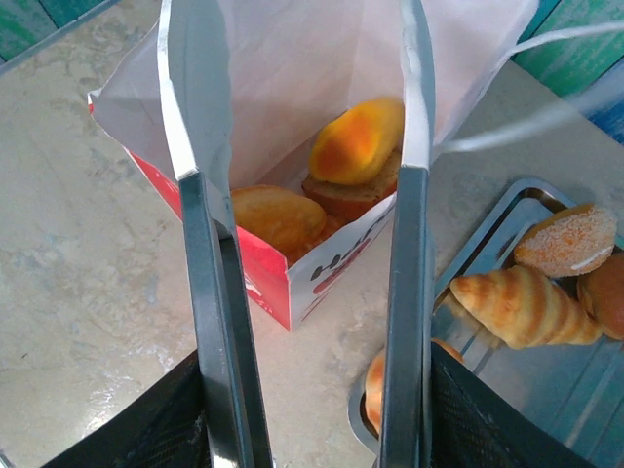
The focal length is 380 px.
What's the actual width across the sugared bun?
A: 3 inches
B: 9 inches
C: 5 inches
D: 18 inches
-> A
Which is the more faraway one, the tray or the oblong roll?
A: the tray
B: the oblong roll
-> A
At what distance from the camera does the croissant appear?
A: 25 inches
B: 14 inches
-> B
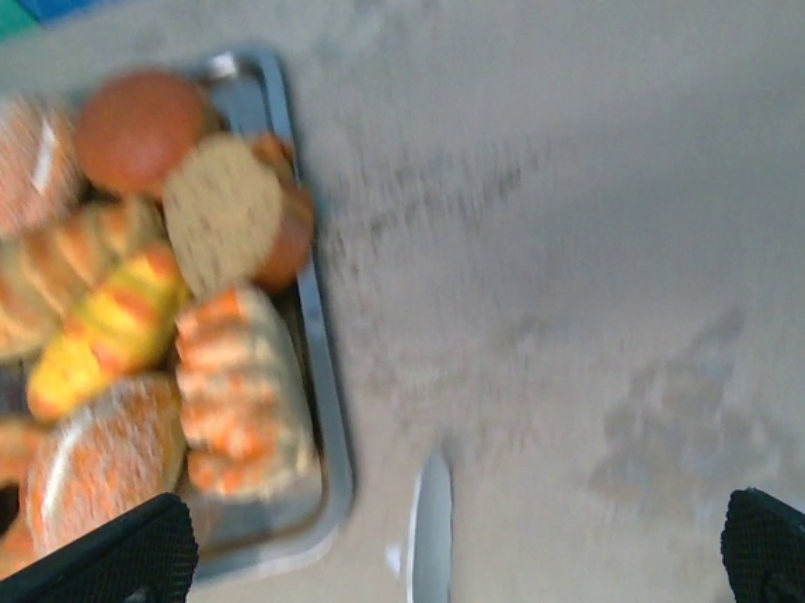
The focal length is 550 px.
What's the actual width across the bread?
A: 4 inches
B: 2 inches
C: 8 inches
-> B
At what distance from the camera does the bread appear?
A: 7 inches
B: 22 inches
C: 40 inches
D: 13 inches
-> D
